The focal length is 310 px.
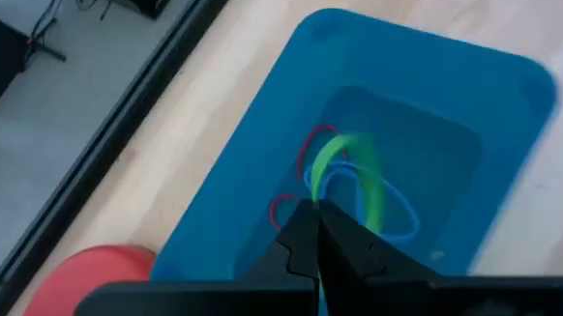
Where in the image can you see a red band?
(290,208)

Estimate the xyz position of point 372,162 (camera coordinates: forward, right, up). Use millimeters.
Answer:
(203, 59, -3)

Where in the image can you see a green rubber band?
[374, 198]

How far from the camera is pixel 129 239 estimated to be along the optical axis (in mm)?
256

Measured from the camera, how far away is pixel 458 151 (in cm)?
18.8

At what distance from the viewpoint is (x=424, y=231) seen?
183 mm

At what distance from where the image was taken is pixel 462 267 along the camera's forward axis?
17.1 cm

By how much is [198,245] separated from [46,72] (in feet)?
7.039

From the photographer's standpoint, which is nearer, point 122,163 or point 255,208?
point 255,208

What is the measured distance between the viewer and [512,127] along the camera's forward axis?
16.1cm

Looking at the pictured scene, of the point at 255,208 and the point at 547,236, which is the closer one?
the point at 547,236

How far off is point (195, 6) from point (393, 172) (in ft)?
0.741

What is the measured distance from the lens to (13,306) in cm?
27.7

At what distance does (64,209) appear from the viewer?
28.0cm

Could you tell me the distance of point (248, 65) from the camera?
262 mm

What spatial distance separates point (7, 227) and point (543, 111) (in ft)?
6.752

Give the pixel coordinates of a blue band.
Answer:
[396,210]

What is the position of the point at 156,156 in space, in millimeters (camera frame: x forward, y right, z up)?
(270, -108, 2)

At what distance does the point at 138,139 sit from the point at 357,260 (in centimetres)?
26.3
